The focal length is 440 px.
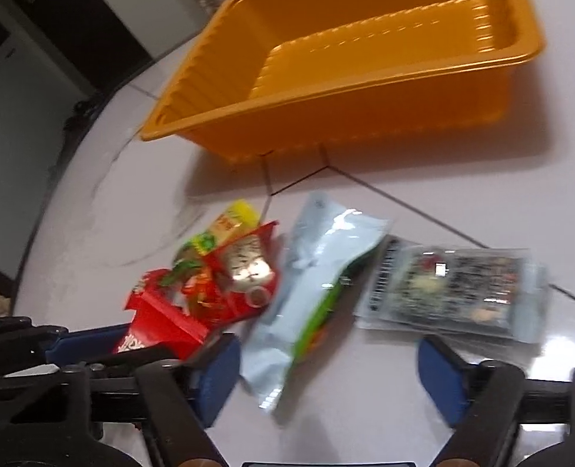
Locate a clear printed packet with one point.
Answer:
[451, 296]

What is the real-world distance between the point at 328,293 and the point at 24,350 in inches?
6.35

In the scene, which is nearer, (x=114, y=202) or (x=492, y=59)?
(x=492, y=59)

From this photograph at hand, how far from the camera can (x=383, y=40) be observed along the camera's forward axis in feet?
1.144

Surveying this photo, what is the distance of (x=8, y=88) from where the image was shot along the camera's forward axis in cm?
227.2

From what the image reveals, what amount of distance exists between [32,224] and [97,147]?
6.615 feet

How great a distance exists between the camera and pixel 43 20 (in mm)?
2538

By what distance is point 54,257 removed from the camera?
43.9 cm

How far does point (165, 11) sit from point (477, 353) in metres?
1.464

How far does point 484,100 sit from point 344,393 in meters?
0.181

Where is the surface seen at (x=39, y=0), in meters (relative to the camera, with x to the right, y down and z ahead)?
(-1.788, -1.620, 2.414)

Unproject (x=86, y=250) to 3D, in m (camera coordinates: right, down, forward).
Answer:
(-0.202, 0.016, 0.407)

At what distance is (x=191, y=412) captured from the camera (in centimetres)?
7.6

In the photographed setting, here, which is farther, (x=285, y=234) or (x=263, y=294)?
(x=285, y=234)

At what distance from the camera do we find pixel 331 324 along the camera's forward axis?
231mm

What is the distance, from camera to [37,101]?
8.241 ft

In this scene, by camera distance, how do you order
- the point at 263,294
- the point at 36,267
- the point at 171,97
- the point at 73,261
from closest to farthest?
the point at 263,294 → the point at 171,97 → the point at 73,261 → the point at 36,267

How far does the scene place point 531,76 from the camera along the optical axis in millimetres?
250

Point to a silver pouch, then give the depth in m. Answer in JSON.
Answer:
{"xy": [311, 296], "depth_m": 0.210}
